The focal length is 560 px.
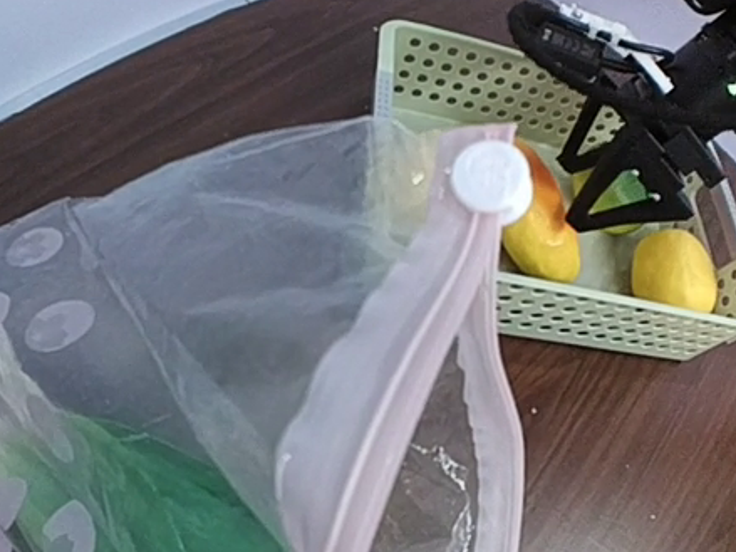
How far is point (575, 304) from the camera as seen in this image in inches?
12.76

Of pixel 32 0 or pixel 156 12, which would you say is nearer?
pixel 32 0

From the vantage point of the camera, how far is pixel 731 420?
0.39 metres

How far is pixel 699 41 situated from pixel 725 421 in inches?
11.38

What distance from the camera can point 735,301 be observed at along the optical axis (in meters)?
0.36

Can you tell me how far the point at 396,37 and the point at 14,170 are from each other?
0.30 metres

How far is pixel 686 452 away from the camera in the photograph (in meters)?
0.36

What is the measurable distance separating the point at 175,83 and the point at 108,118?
6.4 cm

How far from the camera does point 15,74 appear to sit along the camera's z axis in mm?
383

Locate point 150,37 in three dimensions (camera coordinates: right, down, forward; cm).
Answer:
(-19.0, -21.5, 44.9)

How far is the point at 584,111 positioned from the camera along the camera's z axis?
0.37 meters

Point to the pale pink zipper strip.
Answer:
[403, 381]

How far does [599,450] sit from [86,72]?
1.614 ft

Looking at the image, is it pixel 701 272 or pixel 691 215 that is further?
pixel 701 272

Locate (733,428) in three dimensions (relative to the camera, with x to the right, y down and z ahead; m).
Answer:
(0.299, 0.117, 0.383)

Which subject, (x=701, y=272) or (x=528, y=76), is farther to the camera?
(x=528, y=76)

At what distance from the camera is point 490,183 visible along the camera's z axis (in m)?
0.11

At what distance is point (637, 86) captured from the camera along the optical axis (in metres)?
0.29
